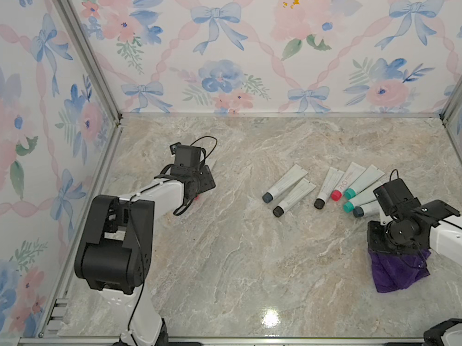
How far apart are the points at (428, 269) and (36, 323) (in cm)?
98.3
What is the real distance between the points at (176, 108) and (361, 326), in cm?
90.4
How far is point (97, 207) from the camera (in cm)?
52.5
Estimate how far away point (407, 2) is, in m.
0.951
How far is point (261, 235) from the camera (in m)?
0.951
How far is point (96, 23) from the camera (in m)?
0.992
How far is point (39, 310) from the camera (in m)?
0.855
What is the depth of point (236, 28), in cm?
101.4
